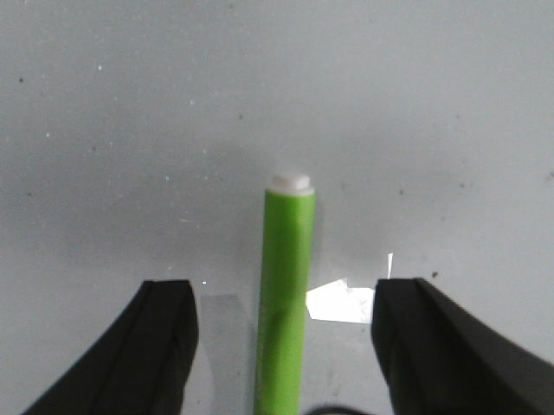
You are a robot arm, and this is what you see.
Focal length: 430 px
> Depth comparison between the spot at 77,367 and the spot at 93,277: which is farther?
The spot at 93,277.
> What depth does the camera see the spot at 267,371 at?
About 14.8 cm.
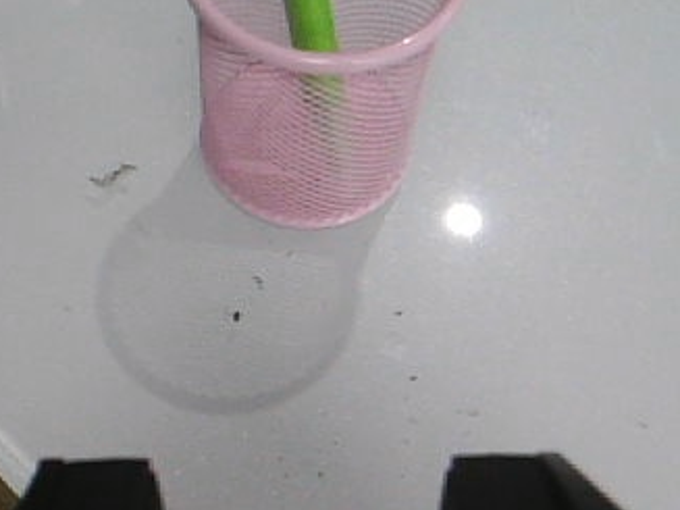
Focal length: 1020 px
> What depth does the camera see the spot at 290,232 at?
About 37.6 cm.
